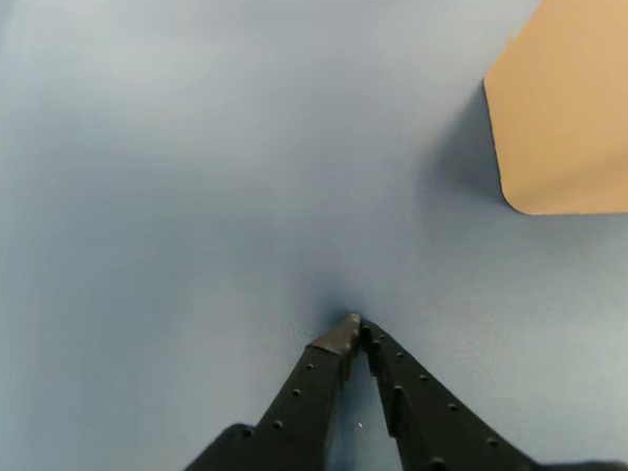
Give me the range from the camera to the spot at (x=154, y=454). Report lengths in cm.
Approximately 12.4 centimetres.
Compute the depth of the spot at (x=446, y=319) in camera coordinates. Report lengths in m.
Approximately 0.119 metres.
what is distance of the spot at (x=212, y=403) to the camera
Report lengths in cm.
Approximately 12.5 centimetres.
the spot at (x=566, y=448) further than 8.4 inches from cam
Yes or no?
No.
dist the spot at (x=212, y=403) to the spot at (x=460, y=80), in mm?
Approximately 201 millimetres.
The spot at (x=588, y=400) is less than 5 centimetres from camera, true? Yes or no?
No.
